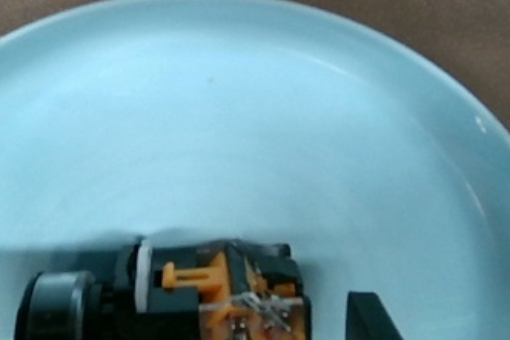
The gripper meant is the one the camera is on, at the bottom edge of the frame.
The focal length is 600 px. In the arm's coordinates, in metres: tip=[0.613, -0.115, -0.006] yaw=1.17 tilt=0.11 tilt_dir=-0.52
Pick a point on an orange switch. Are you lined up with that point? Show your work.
Orange switch: at (171, 331)
Where the gripper would land: (170, 324)
Error right in the picture ≈ 0.003 m
Error up in the picture ≈ 0.016 m
Picture right, in the arm's axes = (cos(yaw), sin(yaw)) = (cos(1.17), sin(1.17)) = (0.390, 0.921)
Picture up, in the arm's axes = (-sin(yaw), cos(yaw)) = (-0.921, 0.390)
Move = error right * picture right + error up * picture up = 0.003 * (0.390, 0.921) + 0.016 * (-0.921, 0.390) = (-0.014, 0.009) m
Goal = tip + move = (0.613, -0.115) + (-0.014, 0.009) = (0.599, -0.106) m
Distance to move = sqrt((-0.014)^2 + 0.009^2) = 0.017 m
Lined up (within 0.02 m)? 0.017 < 0.02, so yes
